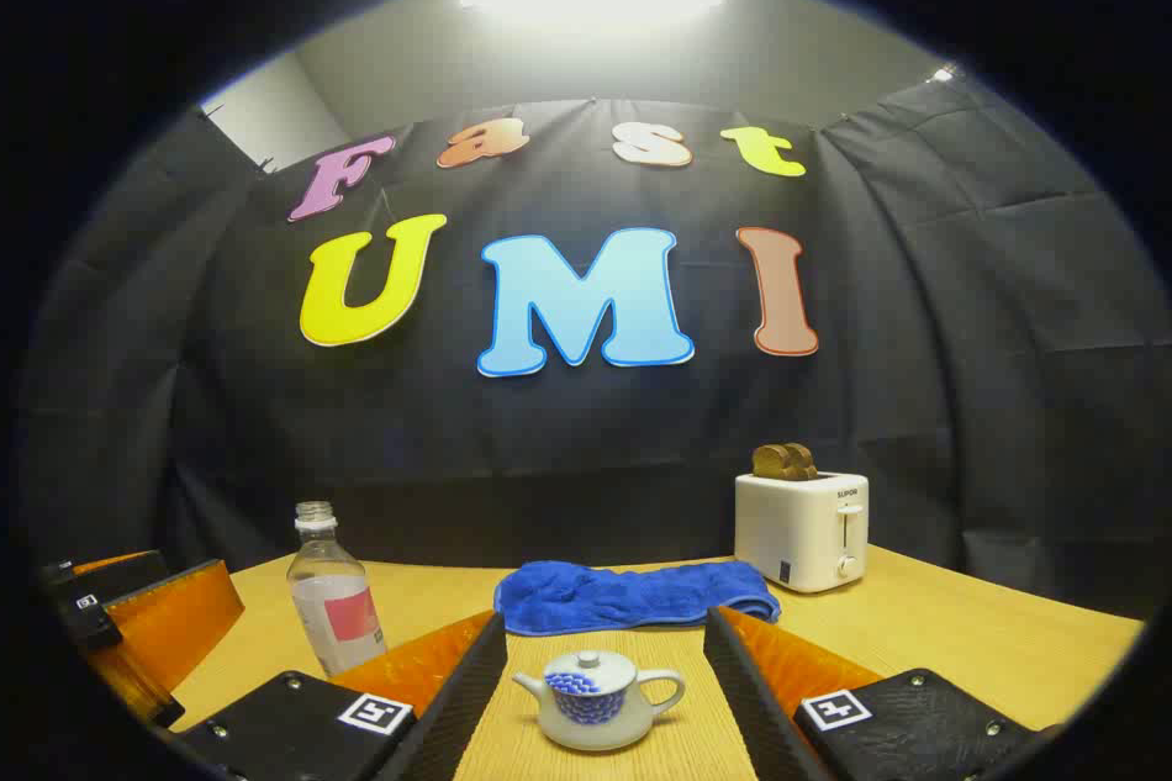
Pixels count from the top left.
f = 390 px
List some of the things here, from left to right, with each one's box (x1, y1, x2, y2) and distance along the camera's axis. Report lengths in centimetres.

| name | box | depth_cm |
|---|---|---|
| clear plastic bottle | [286, 501, 386, 676] | 20.0 |
| yellow letter U | [300, 215, 447, 347] | 60.2 |
| blue letter M | [477, 228, 695, 378] | 67.3 |
| blue towel | [493, 561, 780, 635] | 47.3 |
| blue and white teapot | [512, 650, 686, 751] | 18.8 |
| white toaster | [734, 473, 869, 592] | 44.4 |
| brown letter I | [737, 227, 819, 357] | 69.6 |

